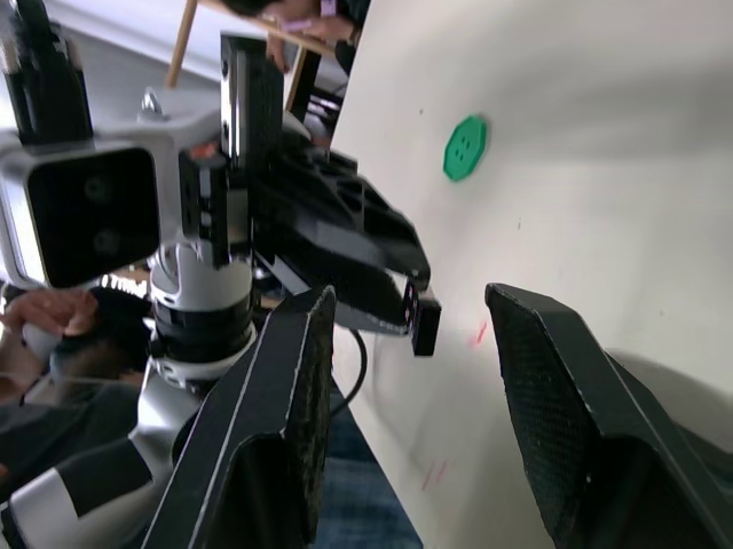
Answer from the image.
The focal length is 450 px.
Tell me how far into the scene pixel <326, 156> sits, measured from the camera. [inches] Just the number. 6.3
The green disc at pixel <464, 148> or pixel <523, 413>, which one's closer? pixel <523, 413>
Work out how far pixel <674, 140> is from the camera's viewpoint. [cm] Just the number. 18.8
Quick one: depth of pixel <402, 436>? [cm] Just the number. 32.6
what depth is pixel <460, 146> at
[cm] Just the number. 33.6
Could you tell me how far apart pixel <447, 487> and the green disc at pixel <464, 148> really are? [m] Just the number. 0.229
